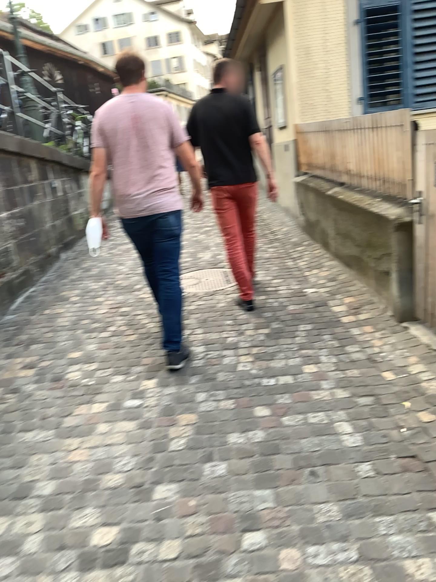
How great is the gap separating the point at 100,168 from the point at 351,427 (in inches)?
78.7

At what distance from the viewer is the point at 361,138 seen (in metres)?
3.64

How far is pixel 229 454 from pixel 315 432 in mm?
424

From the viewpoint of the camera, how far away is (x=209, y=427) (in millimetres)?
2377

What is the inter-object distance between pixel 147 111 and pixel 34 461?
75.9 inches

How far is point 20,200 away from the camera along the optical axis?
4.77m

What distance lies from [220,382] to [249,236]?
1.42 meters

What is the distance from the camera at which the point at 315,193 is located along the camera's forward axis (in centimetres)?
494

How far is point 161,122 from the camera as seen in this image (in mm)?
2770

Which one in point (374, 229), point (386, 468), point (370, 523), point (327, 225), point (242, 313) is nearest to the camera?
point (370, 523)

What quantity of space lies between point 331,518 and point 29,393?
1878 millimetres

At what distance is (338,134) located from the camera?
4.14 meters

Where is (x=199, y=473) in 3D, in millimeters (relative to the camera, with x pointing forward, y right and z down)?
(2072, -81, 782)

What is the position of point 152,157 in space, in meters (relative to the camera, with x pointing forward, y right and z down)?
(2.78, -0.38, -0.76)

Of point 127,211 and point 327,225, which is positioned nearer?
point 127,211

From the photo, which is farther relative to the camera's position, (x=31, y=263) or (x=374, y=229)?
(x=31, y=263)

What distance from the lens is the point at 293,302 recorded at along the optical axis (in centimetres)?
385

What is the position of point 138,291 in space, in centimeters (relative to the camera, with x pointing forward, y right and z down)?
(445, -74, 2)

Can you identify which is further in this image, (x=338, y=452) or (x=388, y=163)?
(x=388, y=163)

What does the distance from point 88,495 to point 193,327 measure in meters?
1.68

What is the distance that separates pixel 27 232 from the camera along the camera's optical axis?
4.85 m

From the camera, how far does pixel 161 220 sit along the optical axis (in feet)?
9.45

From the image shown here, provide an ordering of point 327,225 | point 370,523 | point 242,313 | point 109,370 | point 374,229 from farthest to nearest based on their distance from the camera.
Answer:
point 327,225 → point 242,313 → point 374,229 → point 109,370 → point 370,523
